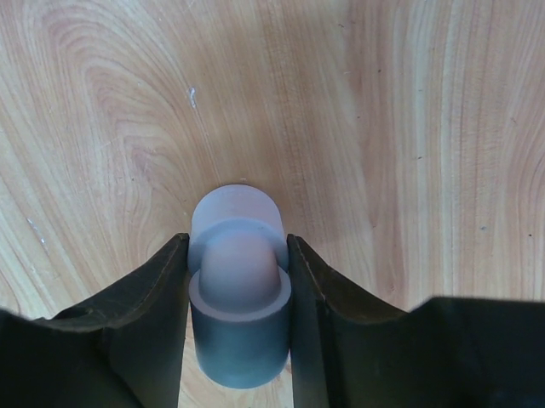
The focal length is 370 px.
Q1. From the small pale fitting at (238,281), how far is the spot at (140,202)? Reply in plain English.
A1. Measured in 3D, the distance from the small pale fitting at (238,281) to the spot at (140,202) is 2.4 inches.

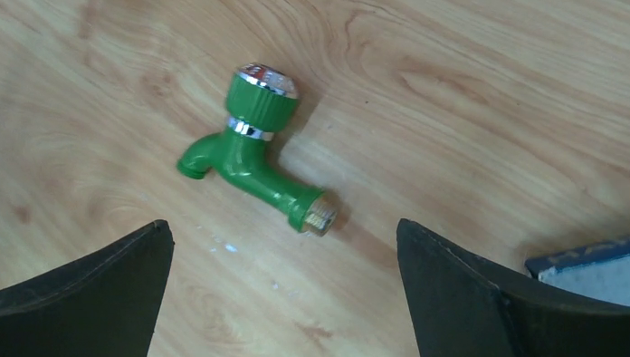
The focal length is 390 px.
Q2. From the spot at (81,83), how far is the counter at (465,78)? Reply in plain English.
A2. Measured in 3D, the distance from the spot at (81,83) to the counter at (465,78) is 10.7 inches.

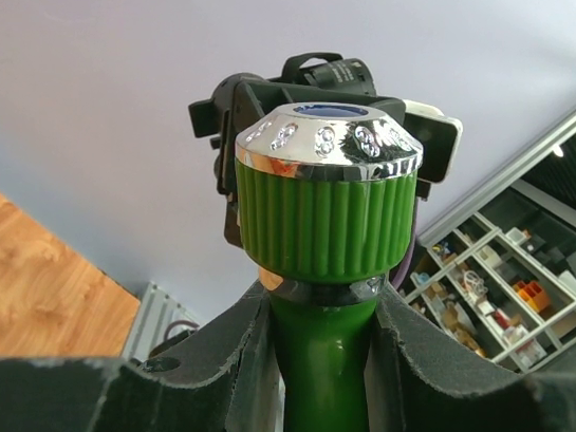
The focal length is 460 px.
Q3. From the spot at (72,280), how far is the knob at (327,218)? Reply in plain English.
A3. Measured in 3D, the distance from the spot at (72,280) to the knob at (327,218) is 28.2 inches.

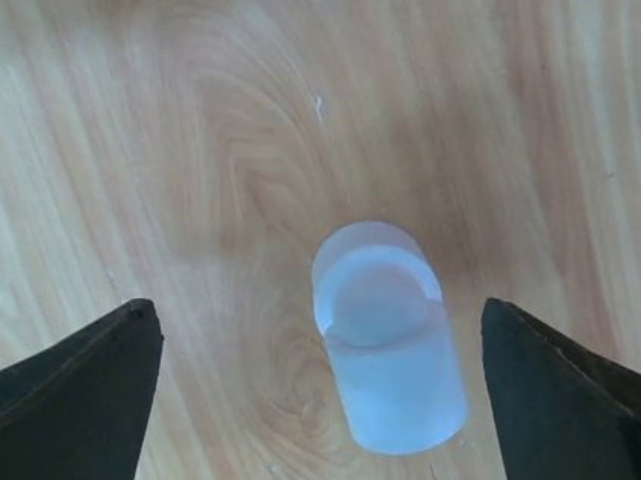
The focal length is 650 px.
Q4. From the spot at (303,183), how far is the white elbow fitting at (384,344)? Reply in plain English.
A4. Measured in 3D, the distance from the spot at (303,183) to the white elbow fitting at (384,344) is 2.5 inches.

